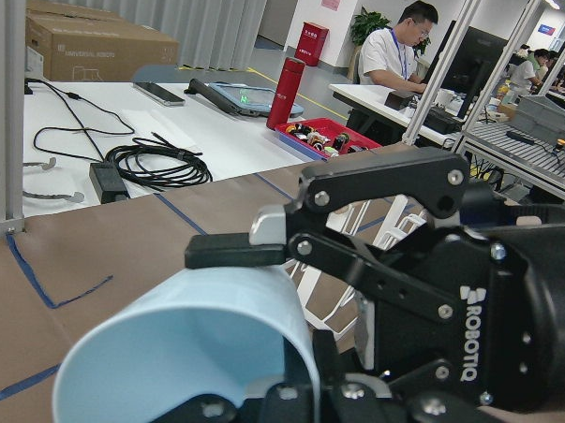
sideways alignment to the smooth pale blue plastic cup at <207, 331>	4 cm left.
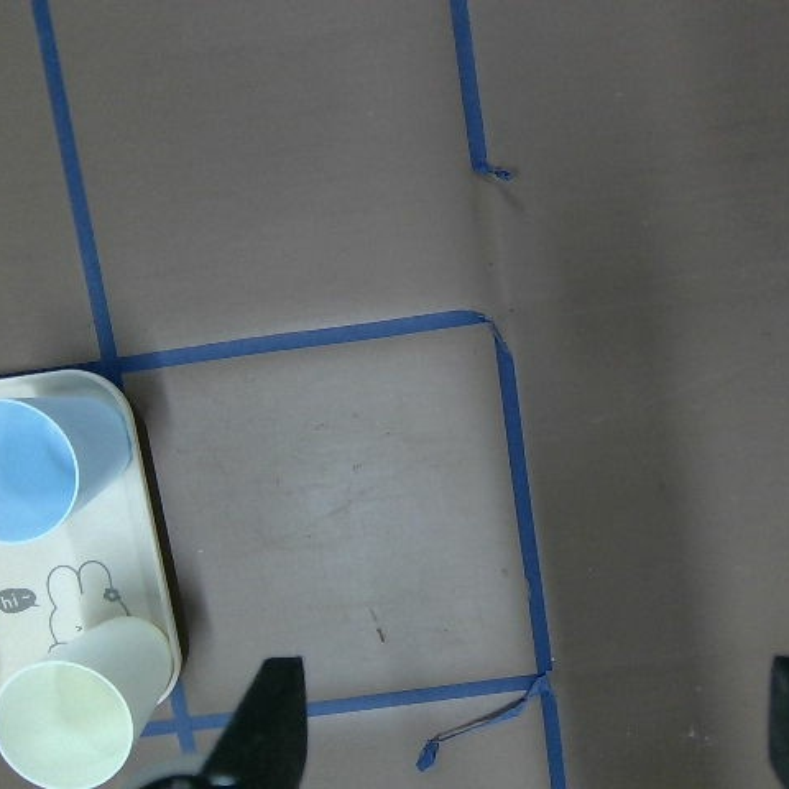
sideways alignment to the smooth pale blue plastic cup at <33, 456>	29 cm left.
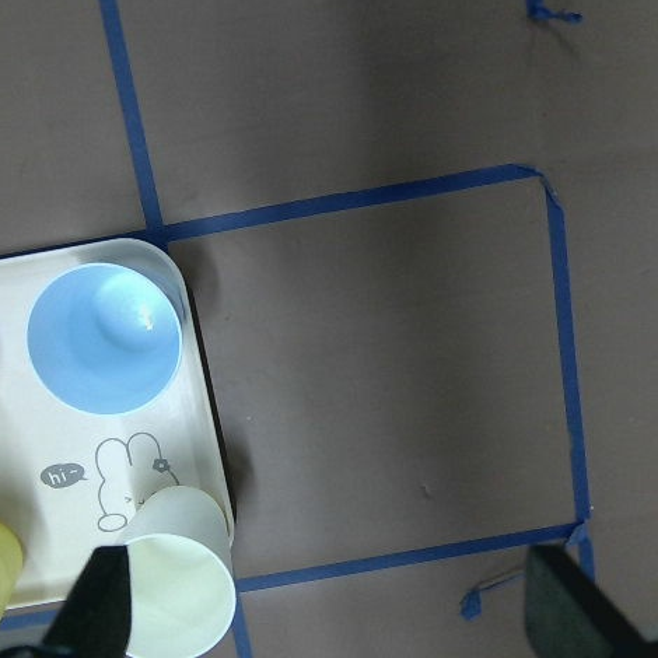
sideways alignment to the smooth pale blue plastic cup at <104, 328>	12 cm left.
